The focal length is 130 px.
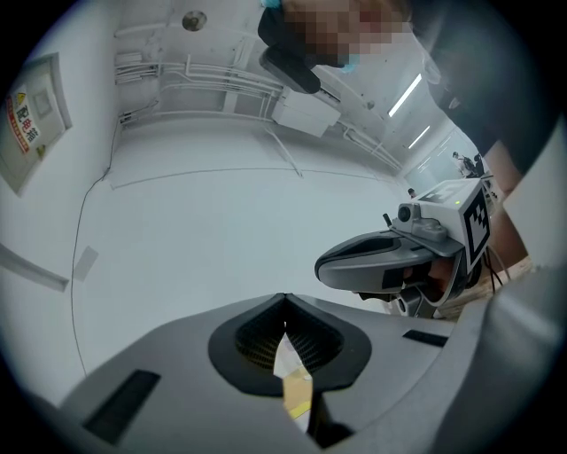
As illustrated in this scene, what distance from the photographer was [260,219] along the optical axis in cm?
90.2

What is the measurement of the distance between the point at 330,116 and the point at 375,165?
2968mm

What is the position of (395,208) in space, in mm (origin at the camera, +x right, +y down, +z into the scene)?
(2382, -394, 2366)

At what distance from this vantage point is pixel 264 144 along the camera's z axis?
1.453 meters

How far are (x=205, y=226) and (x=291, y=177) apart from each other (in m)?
0.931

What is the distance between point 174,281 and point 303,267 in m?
0.734

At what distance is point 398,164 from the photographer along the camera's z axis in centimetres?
398.8

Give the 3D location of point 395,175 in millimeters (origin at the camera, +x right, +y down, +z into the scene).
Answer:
(4603, -2151, 4384)

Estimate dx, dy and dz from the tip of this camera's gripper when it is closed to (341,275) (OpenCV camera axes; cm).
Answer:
(4.3, -1.1, -0.1)

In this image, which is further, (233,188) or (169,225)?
(233,188)

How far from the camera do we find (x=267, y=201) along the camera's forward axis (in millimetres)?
1010

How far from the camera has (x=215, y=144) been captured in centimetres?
113.8

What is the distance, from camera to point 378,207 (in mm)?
1890

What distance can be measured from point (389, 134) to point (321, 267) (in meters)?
5.132

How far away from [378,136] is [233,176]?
4.477m

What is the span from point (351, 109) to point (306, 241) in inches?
127.93

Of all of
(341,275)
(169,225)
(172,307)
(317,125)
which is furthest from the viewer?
(317,125)

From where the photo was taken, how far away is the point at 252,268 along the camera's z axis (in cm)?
71.5

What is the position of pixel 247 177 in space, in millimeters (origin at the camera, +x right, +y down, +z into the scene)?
(-301, -413, 1061)

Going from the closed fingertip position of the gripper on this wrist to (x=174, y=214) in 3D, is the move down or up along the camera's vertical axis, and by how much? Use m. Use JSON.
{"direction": "up", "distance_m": 0.133}

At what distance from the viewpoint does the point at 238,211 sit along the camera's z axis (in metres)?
0.866

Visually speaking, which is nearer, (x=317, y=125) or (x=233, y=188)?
(x=233, y=188)

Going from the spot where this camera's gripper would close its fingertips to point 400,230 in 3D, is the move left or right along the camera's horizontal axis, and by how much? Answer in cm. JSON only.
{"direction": "right", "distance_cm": 13.3}

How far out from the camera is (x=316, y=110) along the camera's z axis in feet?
4.936

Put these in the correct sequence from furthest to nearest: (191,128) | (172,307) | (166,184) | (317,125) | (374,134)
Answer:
(374,134) → (317,125) → (191,128) → (166,184) → (172,307)

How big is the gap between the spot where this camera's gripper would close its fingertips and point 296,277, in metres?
0.724

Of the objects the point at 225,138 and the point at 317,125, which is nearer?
the point at 225,138
